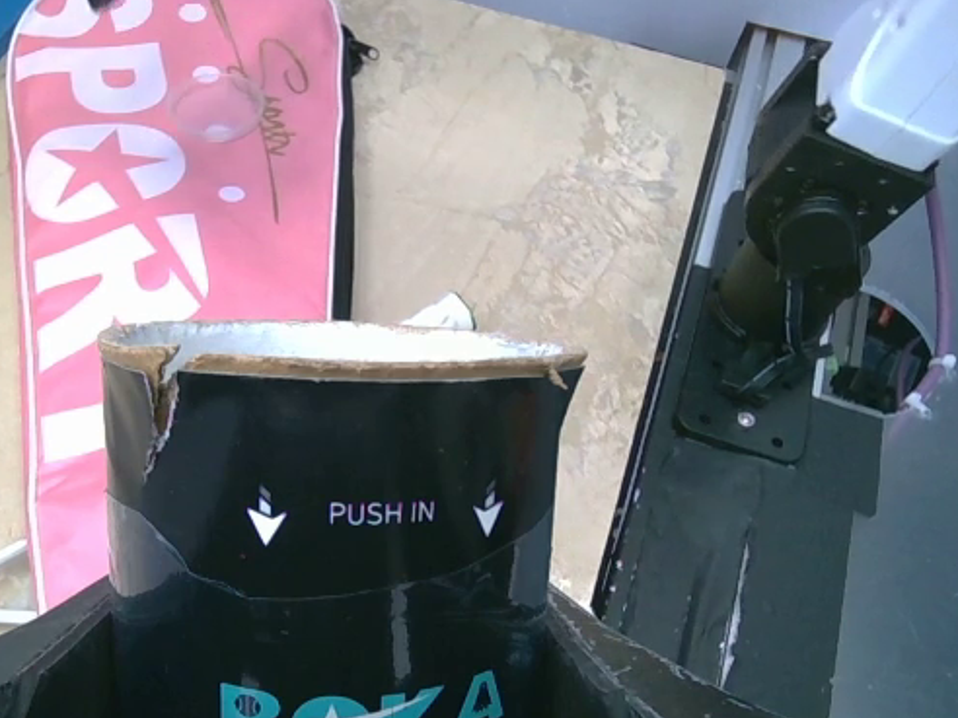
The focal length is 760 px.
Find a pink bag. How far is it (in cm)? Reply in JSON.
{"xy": [145, 222], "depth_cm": 45.1}
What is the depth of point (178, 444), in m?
0.08
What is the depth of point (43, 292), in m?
0.43
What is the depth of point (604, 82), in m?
0.57
